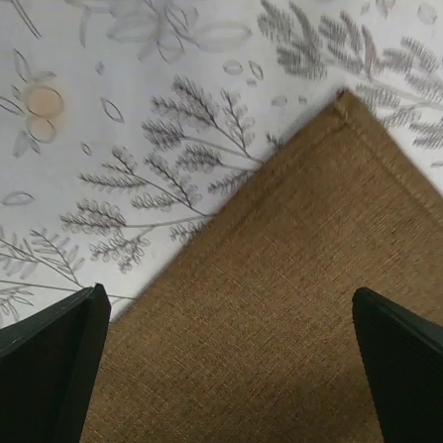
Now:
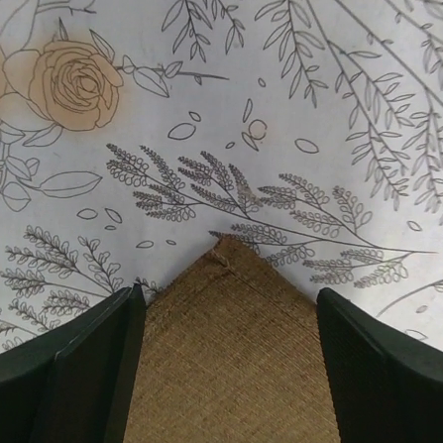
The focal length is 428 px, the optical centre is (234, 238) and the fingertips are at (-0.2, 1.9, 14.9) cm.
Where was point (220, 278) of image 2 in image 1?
[336, 130]
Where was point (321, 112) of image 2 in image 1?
out of view
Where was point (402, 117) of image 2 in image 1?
out of view
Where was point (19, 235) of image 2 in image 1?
[166, 86]
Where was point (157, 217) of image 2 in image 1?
[293, 74]
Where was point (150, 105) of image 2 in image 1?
out of view
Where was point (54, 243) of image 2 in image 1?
[197, 95]
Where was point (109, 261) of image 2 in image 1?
[245, 116]
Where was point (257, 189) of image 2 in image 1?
[381, 52]
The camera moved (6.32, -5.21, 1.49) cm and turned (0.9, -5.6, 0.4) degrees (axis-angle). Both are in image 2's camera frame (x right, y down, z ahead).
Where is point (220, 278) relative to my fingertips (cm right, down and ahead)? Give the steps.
Match in image 1: (336, 130)
Lens distortion: small
With the camera's turn undone = (336, 130) rotated by (-0.9, 5.6, -0.4) degrees = (380, 133)
Disparity in x = 380 - 220 = 160 px
Pixels from centre = 380 - 234 = 146 px
Depth = (focal length * move right - pixels from centre * move ahead) / disparity = (428 * 6.32 - 146 * 1.49) / 160 = (2704.96 - 217.54) / 160 = 2487.42 / 160 = 15.5 cm
Right of the camera = (x - centre x) * depth / focal length = (220 - 234) * 15.5 / 428 = -0.5 cm
Down from the camera = (y - centre y) * depth / focal length = (278 - 238) * 15.5 / 428 = 1.4 cm
From the fingertips = (right, down, depth) - fingertips = (-0.5, 1.4, 15.5) - (-0.2, 1.9, 14.9) = (-0.3, -0.5, 0.6) cm
Between the fingers? maybe
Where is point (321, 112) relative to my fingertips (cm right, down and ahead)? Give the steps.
Match in image 1: out of view, so can't triangulate
Estimated depth: about 13.1 cm
Right of the camera = (x - centre x) * depth / focal length = (321 - 234) * 13.1 / 428 = 2.7 cm
Down from the camera = (y - centre y) * depth / focal length = (112 - 238) * 13.1 / 428 = -3.9 cm
From the fingertips = (right, down, depth) - fingertips = (2.7, -3.9, 13.1) - (-0.2, 1.9, 14.9) = (2.9, -5.8, -1.8) cm
Between the fingers? no
